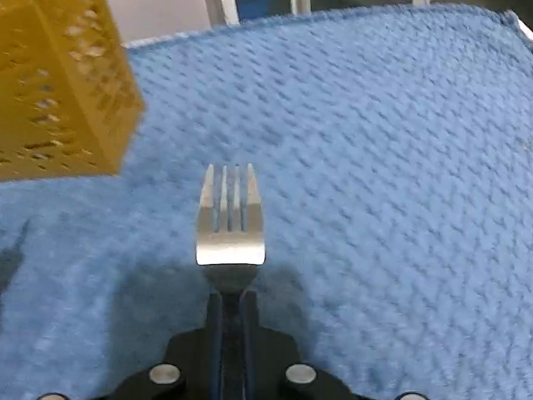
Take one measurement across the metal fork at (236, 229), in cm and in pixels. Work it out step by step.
Physical span ≈ 2.3 cm
Edges: (197, 229), (263, 229)
Apparent span = 263 - 197 = 66 px
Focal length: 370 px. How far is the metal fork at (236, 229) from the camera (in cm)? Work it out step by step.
Distance = focal length * physical span / apparent span = 370 * 2.3 / 66 = 12.9 cm
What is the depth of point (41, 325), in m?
0.180
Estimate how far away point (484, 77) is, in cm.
24.3
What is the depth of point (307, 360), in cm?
15.0
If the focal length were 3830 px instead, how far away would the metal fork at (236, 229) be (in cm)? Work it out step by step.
Distance = focal length * physical span / apparent span = 3830 * 2.3 / 66 = 133.5 cm
